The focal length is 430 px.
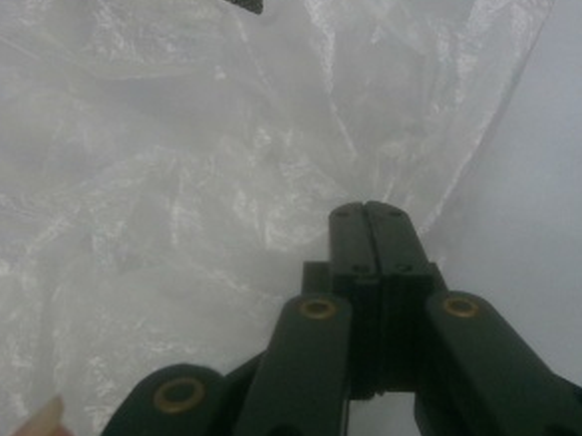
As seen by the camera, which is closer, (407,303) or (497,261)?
(407,303)

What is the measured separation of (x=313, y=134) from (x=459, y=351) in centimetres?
9.8

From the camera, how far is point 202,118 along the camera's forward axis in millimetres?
146

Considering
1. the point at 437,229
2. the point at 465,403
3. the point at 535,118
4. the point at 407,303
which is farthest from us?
the point at 535,118

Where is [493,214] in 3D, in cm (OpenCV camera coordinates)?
(6.9, -0.1, 14.1)

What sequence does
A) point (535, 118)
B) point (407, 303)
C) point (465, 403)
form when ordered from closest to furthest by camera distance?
point (465, 403) < point (407, 303) < point (535, 118)

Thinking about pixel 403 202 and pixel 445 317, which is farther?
pixel 403 202

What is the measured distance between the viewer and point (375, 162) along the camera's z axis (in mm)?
141

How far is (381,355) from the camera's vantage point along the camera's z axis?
7.9 cm

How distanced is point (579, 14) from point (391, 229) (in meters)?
0.156

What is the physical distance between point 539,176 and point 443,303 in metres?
0.103

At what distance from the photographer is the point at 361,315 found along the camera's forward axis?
7.9 cm

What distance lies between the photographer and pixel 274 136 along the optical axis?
145mm

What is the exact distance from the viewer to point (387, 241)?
0.299 feet

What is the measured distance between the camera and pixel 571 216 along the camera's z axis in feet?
0.471

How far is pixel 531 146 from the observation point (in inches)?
5.97

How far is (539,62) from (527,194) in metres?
0.060

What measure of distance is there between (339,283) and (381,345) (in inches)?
0.54

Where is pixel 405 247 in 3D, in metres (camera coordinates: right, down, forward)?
(0.024, 0.006, 0.088)

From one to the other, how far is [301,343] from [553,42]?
0.570ft

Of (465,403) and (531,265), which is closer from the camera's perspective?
(465,403)

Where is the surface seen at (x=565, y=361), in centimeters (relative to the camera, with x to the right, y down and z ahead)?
(8.5, 4.5, 12.8)

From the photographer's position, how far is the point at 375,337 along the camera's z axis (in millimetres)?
79
